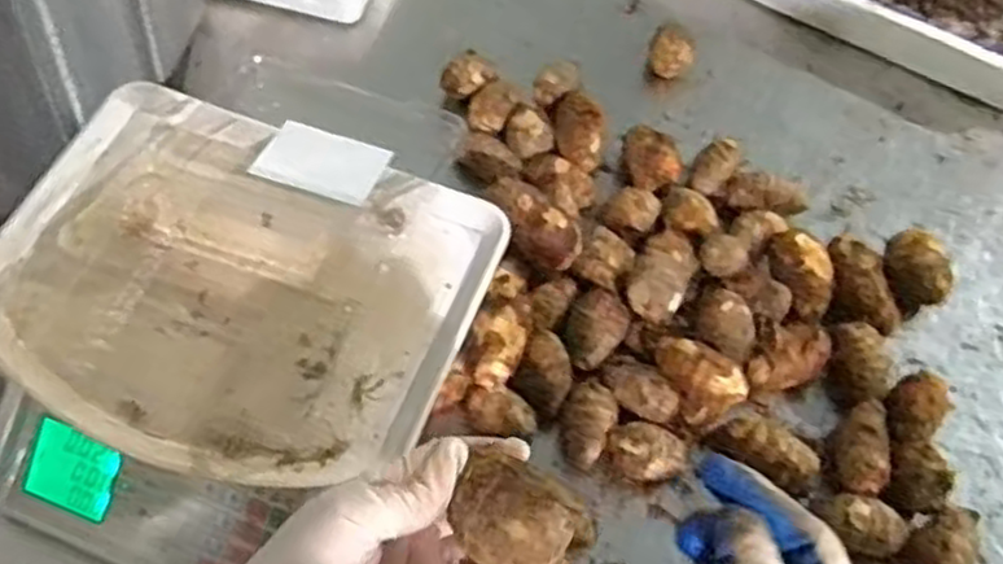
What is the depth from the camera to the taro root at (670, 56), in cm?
80.2
